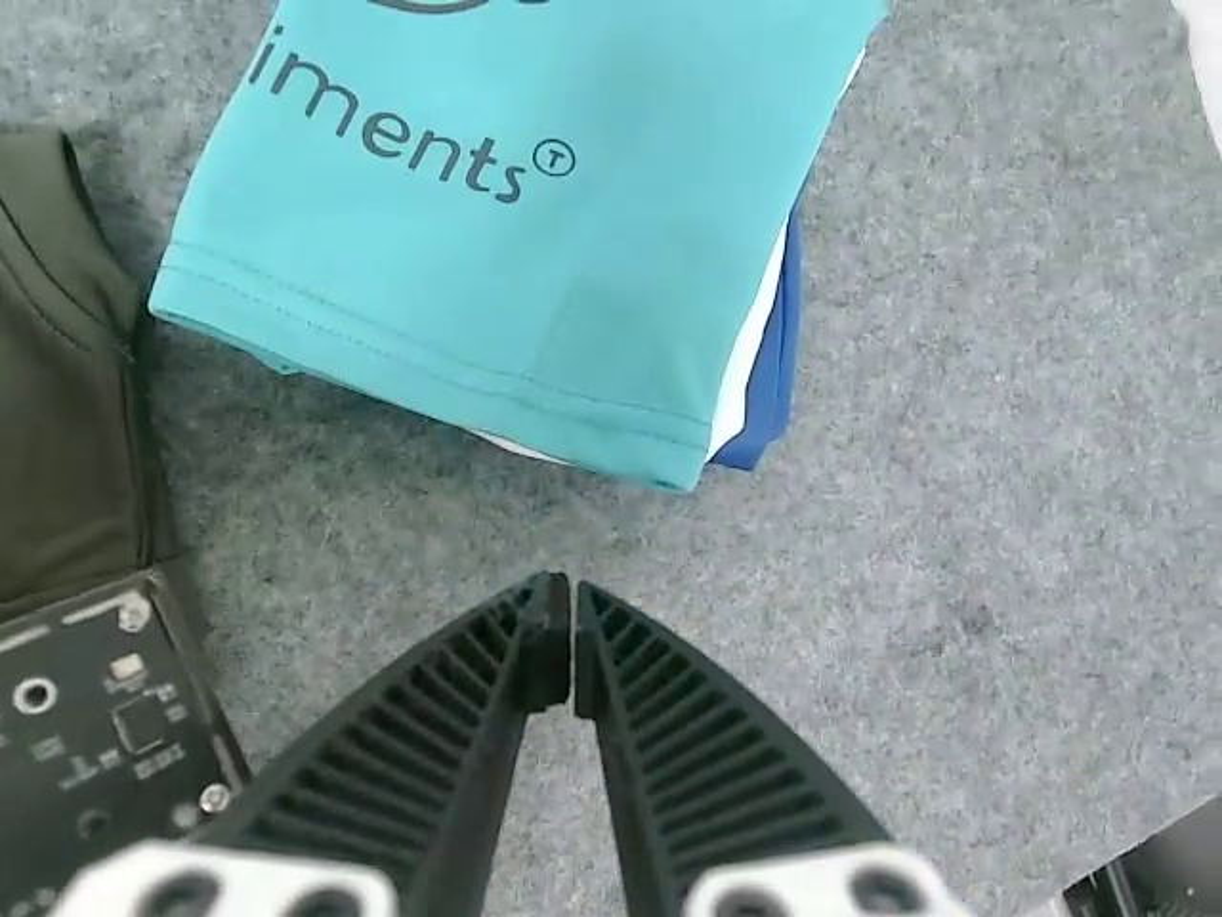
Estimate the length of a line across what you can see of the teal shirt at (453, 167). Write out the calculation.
True size ≈ 16.9 cm
Opposite edges: (223, 112), (800, 251)
Size in the image = √((800 − 223)² + (251 − 112)²) = 594 px
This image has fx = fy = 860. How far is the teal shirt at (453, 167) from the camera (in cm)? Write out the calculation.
Distance = focal length × true size ÷ size in the image = 860 × 16.9 ÷ 594 = 24.5 cm
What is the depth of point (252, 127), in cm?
21.2
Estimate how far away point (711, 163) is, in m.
0.229
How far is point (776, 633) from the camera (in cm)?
29.3
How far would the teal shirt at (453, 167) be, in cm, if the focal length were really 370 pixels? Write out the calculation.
Distance = focal length × true size ÷ size in the image = 370 × 16.9 ÷ 594 = 10.5 cm
